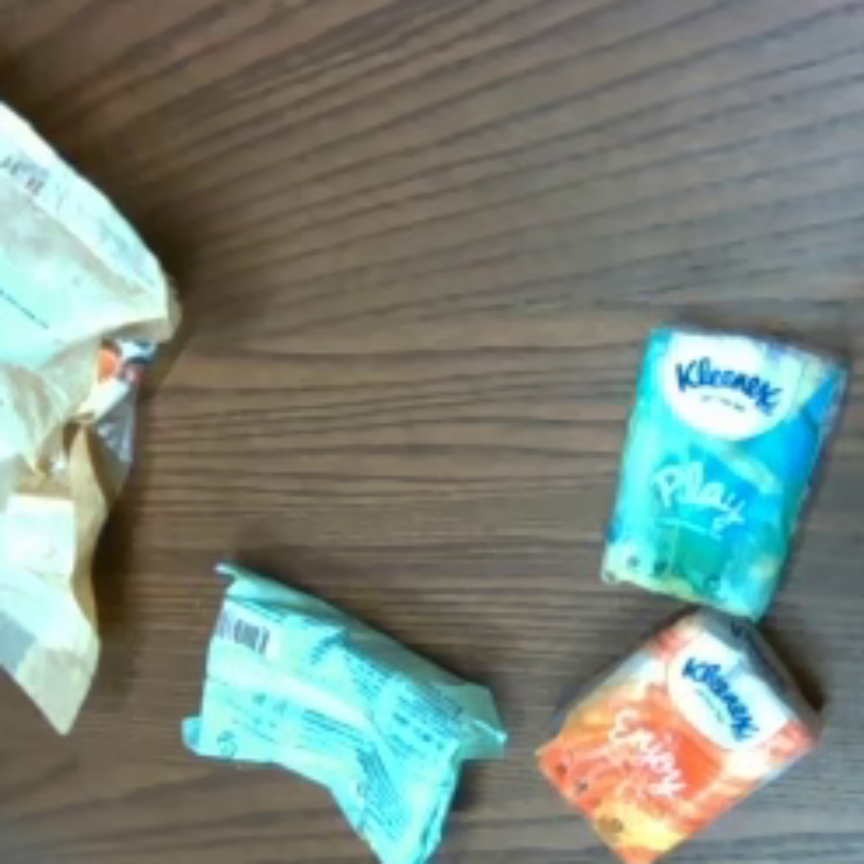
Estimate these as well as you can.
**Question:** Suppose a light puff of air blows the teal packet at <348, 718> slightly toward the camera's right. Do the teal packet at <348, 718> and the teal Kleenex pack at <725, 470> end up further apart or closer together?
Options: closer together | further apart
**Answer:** closer together

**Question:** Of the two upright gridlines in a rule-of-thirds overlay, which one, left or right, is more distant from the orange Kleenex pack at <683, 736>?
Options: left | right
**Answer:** left

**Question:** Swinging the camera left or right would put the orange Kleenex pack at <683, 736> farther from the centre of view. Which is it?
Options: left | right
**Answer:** left

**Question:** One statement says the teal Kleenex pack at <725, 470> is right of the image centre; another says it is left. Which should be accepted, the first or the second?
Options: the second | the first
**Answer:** the first

